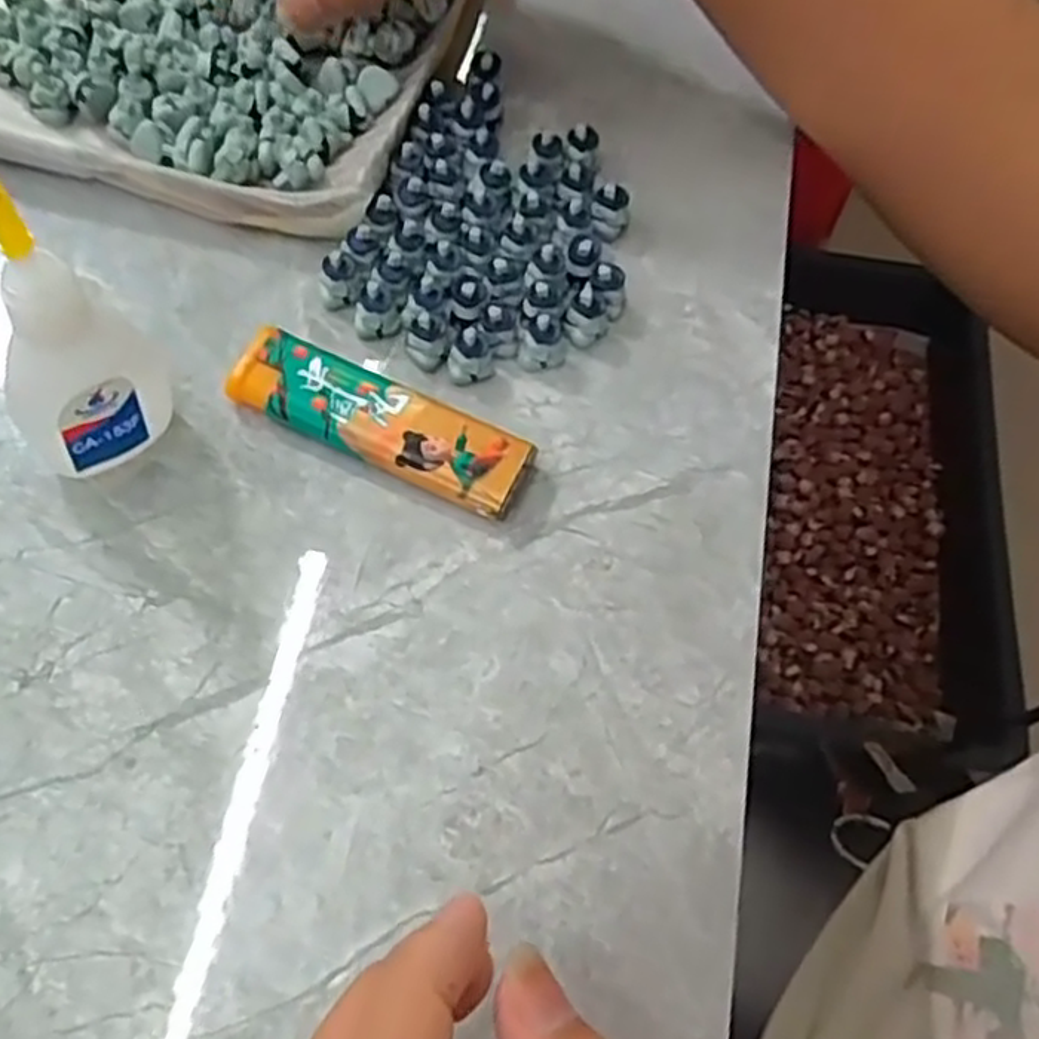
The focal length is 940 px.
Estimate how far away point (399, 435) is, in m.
0.235
